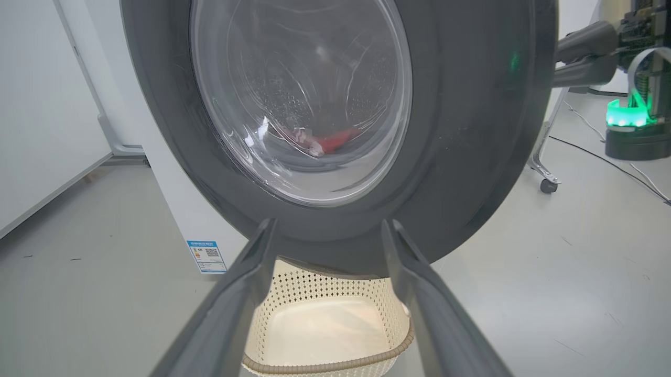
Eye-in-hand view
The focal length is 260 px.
Give a pixel on the washing machine, and its distance along the optical axis in centimetres.
Answer:
(173, 202), 49.9cm
depth of the spot at (203, 290)
Answer in centimetres.
Answer:
62.3cm
